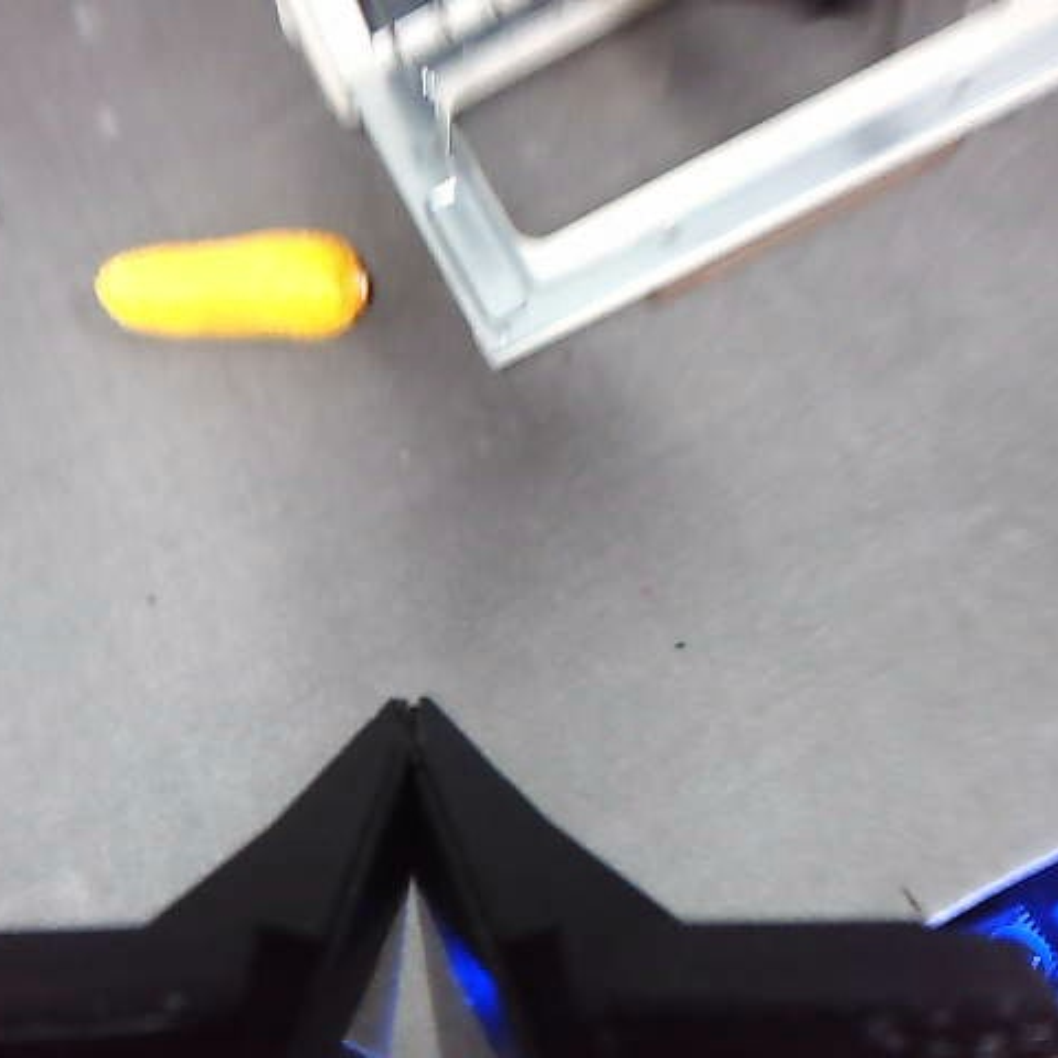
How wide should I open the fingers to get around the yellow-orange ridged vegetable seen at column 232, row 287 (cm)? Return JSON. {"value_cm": 4.6}
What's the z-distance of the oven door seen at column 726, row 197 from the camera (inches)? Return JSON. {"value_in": 15.6}
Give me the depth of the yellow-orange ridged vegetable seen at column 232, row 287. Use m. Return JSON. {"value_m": 0.454}
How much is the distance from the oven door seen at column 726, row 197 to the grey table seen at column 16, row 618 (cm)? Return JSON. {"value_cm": 36.6}
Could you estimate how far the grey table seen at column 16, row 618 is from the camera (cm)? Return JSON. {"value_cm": 47.8}
